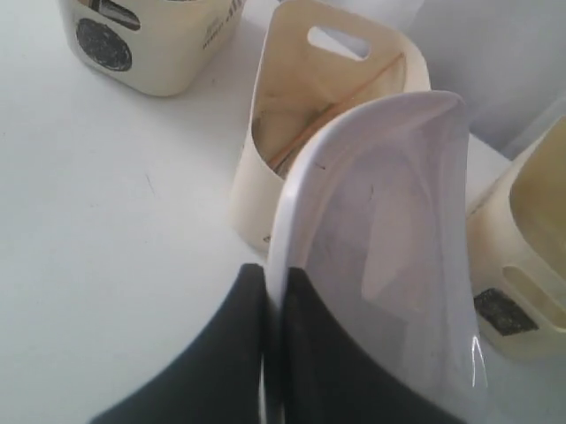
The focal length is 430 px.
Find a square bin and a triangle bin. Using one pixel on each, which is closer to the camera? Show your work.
Square bin: at (522, 265), depth ~ 42.3 cm
Triangle bin: at (327, 71), depth ~ 54.1 cm
Depths: 42.3 < 54.1
Closer to the camera: square bin
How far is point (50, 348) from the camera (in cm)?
37.0
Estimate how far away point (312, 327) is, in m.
0.089
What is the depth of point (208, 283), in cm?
43.7
